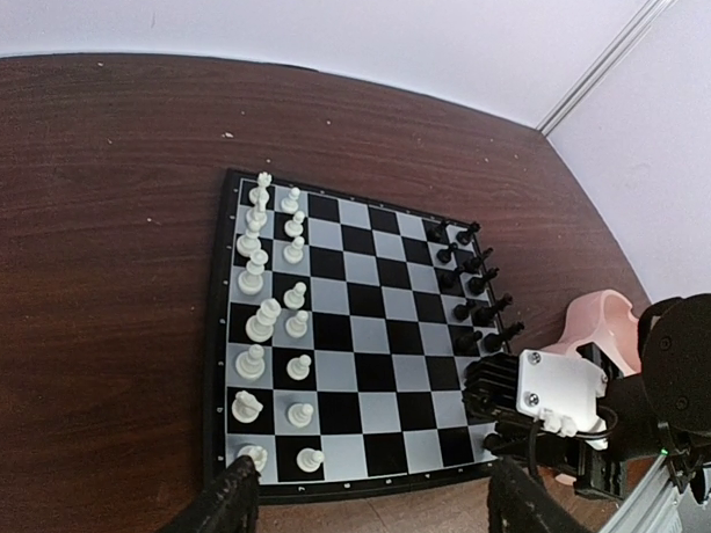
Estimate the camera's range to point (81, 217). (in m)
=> Estimated at 0.271 m.
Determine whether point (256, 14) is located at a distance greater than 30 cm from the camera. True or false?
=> true
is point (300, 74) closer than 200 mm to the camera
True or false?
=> false
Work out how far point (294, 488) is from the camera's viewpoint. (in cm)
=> Maybe 21.8 cm.
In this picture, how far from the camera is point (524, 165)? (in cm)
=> Close to 66.7 cm.
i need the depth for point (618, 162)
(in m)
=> 0.725 m, roughly.
